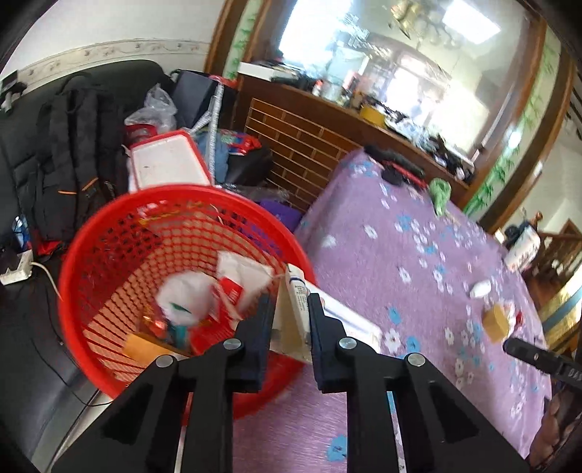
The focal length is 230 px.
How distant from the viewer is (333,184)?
575 millimetres

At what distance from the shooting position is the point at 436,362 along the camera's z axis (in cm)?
19.5

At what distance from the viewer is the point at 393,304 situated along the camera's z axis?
24.0cm

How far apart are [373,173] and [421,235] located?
0.688 feet

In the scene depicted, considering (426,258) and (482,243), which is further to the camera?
(482,243)

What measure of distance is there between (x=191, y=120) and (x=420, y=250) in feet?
3.102

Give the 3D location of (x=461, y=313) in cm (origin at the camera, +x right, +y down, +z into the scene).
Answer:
(27.9, 12.3, 27.3)

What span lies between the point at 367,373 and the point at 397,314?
0.669 ft

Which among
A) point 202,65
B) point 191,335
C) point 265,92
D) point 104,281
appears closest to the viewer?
point 104,281

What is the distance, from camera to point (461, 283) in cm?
33.3

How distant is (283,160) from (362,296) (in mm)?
914

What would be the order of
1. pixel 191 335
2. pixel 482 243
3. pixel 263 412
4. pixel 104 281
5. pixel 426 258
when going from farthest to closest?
pixel 482 243 > pixel 426 258 > pixel 191 335 > pixel 104 281 > pixel 263 412

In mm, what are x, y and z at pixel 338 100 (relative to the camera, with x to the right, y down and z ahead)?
(211, -610, 861)

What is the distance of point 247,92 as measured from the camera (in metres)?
0.938

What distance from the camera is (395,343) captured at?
201 millimetres

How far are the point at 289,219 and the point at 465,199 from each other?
850 millimetres

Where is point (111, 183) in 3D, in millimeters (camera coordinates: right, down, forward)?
(-509, -154, 475)

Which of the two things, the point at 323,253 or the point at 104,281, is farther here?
the point at 323,253

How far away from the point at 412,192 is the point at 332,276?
0.483 meters

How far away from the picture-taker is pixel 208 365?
64 mm

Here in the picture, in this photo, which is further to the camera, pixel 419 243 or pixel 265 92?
pixel 265 92

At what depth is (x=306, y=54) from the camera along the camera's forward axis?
872 millimetres

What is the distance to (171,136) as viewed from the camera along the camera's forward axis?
25.56 inches
